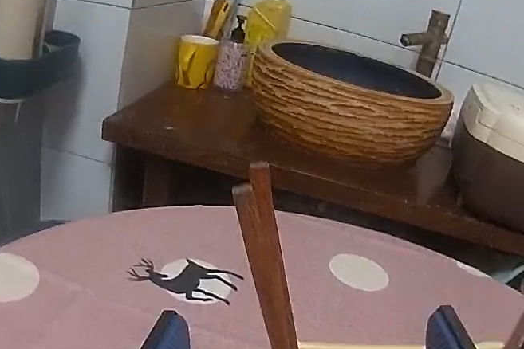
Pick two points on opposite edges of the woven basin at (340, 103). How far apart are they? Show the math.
True size ≈ 34.0 cm
Edge pixels: (252, 78), (439, 133)
Size in pixels = √((439 − 252)² + (133 − 78)²) = 195 px
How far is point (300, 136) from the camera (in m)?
0.811
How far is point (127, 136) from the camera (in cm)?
77.4
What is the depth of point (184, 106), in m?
0.915
